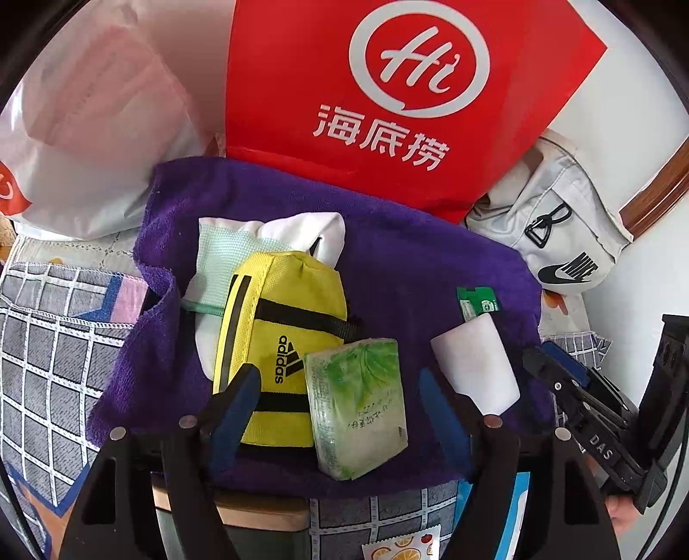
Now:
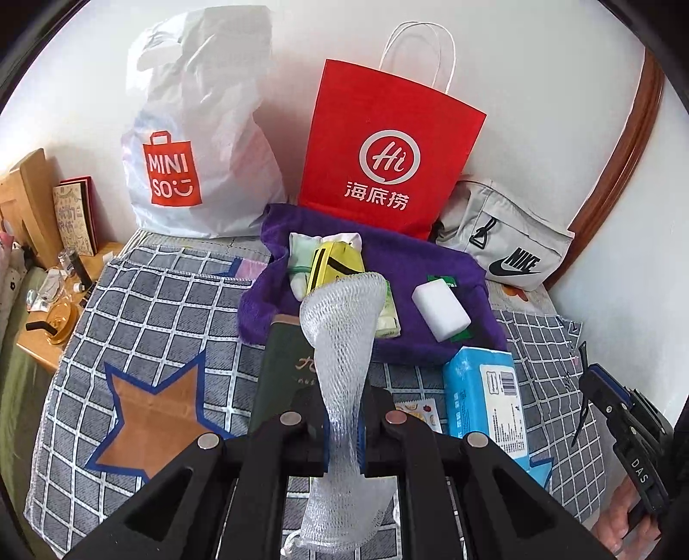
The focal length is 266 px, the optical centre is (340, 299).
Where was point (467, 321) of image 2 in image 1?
[518, 396]
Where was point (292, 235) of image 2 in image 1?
[201, 225]
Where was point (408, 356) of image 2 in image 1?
[414, 487]
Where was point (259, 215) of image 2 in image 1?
[141, 192]
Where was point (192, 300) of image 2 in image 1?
[60, 371]
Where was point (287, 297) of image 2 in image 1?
[188, 374]
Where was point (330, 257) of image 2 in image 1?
[263, 299]
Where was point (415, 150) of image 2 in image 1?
[480, 54]
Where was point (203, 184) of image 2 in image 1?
[17, 175]
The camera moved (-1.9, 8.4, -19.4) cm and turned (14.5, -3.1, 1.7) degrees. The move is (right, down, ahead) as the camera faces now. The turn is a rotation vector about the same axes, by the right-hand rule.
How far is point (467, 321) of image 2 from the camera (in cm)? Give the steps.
Match in image 1: (518, 396)
Lens distortion: too large to triangulate
Depth by eye: about 32.9 cm
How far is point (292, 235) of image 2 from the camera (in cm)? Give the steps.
Match in image 1: (201, 225)
Lens distortion: too large to triangulate
Depth by eye: about 36.2 cm
